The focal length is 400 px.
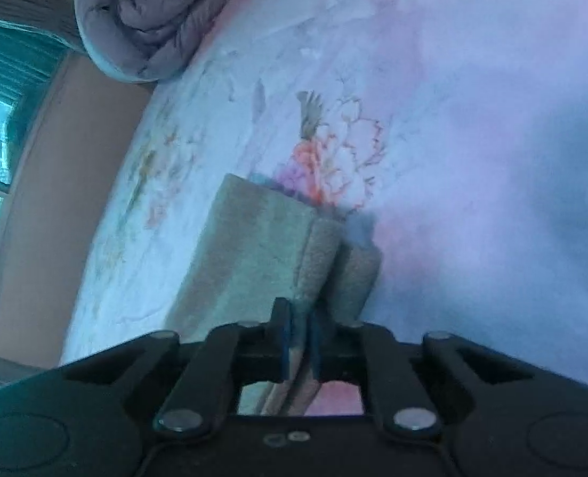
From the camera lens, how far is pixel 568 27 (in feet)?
0.33

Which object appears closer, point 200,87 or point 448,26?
point 448,26

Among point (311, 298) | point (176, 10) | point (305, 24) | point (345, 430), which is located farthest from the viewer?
point (176, 10)

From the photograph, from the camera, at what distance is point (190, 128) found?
50.8 cm

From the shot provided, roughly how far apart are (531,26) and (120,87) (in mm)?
1811

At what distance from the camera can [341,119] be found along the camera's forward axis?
20.6 cm

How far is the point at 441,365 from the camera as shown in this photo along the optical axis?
0.08 meters

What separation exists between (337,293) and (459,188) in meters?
0.06

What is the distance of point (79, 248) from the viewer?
1.67m

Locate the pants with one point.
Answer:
(267, 246)

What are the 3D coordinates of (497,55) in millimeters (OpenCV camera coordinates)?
(79, -70, 128)

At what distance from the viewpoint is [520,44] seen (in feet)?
0.39

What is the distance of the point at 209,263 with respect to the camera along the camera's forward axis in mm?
212

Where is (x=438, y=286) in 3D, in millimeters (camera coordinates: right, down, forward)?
(47, 16, 125)

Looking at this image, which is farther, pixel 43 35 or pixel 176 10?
pixel 43 35

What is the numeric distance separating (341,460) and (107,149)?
183.5 cm

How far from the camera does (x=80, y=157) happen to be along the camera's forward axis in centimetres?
158.2

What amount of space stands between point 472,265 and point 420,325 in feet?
0.09
